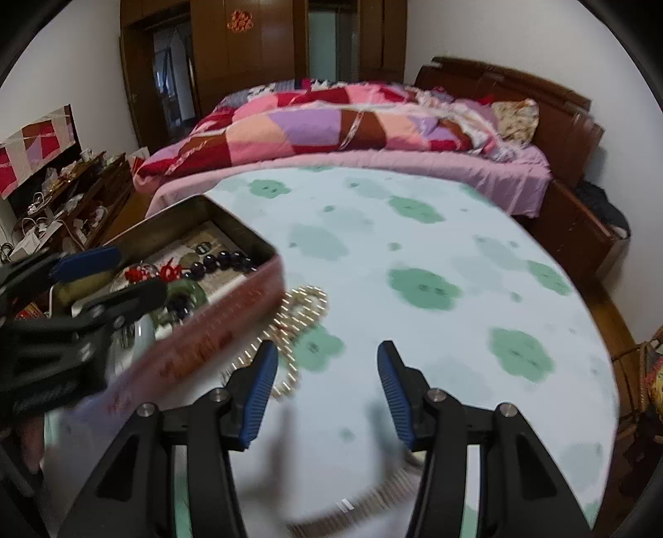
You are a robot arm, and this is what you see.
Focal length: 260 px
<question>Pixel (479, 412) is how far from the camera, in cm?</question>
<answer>6.8 cm.</answer>
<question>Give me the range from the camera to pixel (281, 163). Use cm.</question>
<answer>75.0 cm.</answer>
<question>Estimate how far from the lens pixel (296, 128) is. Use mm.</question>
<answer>740 mm.</answer>
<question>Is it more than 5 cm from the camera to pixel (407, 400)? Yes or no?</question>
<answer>Yes.</answer>
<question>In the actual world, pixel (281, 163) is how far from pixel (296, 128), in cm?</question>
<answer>14.2 cm.</answer>
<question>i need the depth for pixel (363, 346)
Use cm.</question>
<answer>17.6 cm.</answer>
